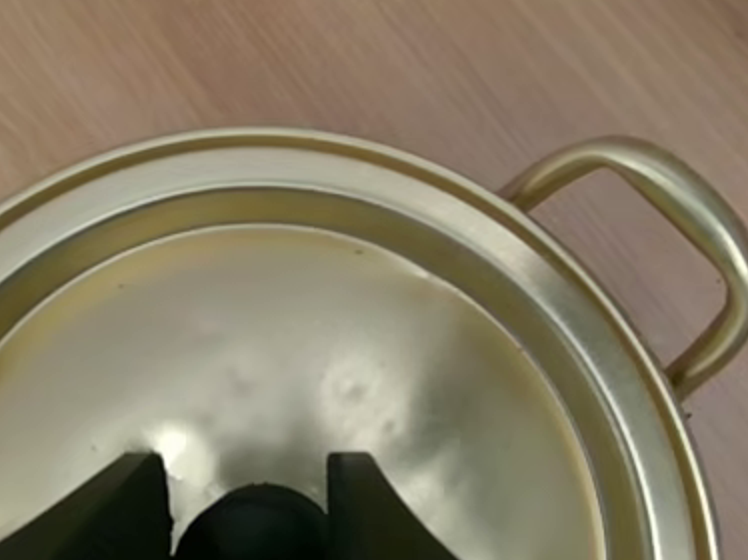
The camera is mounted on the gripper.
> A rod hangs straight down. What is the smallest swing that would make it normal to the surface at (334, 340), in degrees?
5
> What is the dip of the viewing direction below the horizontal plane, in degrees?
74
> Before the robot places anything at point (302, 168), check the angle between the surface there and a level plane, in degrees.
19
